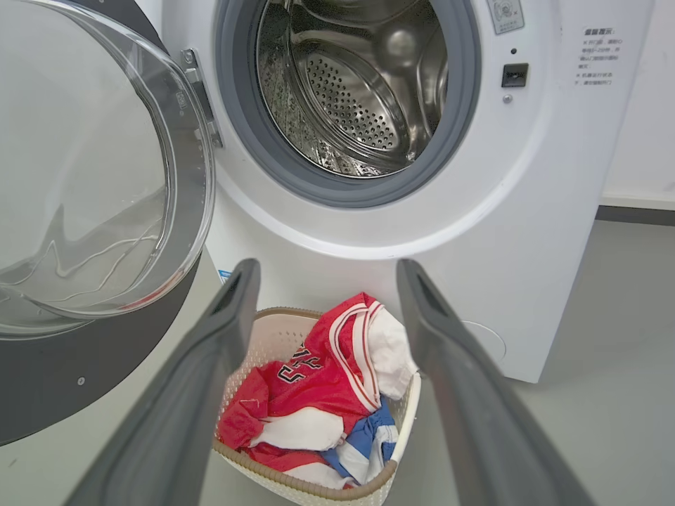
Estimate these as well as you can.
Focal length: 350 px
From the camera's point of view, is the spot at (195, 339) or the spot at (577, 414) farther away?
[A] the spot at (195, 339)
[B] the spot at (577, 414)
B
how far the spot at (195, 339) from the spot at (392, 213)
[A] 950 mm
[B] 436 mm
B
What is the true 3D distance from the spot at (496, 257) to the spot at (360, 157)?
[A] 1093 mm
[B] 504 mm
B
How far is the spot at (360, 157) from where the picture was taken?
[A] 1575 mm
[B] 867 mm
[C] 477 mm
B
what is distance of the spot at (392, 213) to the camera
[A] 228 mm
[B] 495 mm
B
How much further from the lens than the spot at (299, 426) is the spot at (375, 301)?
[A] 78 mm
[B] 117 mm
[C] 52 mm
A
